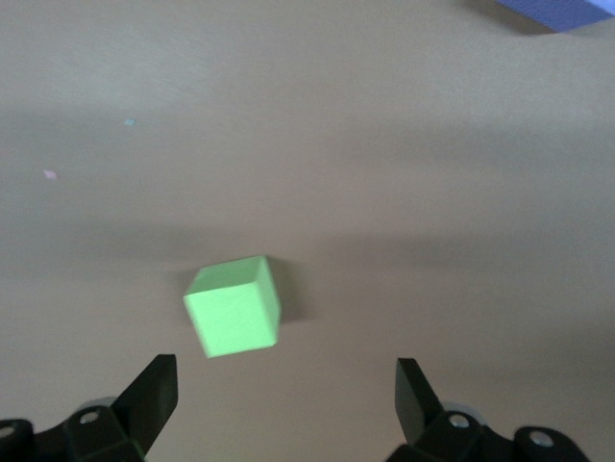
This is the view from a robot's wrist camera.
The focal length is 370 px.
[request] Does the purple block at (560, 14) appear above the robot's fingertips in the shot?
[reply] Yes.
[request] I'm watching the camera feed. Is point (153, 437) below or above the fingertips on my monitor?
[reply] Below.
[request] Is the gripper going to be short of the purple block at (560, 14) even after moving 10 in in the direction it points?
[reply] No.
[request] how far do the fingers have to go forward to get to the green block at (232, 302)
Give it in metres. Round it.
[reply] Roughly 0.14 m.
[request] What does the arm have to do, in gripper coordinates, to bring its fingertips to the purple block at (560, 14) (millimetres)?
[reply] Right: 185 mm / up: 207 mm / forward: 114 mm.
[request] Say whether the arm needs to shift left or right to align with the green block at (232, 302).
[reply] Left.
